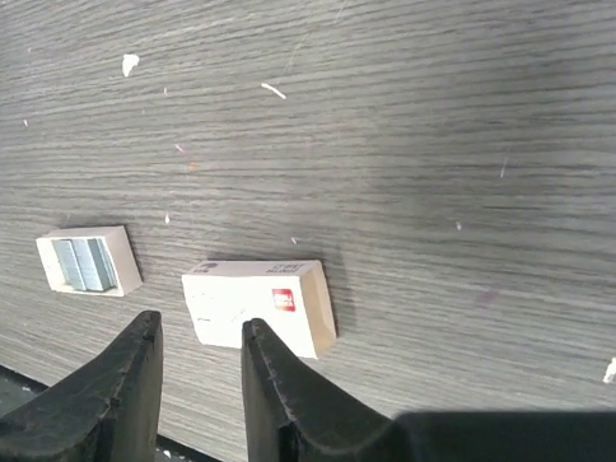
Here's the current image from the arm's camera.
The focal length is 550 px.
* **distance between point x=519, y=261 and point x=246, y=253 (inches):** 4
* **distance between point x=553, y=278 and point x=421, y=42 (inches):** 3
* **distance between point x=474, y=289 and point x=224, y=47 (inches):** 4
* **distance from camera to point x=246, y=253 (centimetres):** 21
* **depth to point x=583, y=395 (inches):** 6
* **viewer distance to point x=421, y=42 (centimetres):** 15
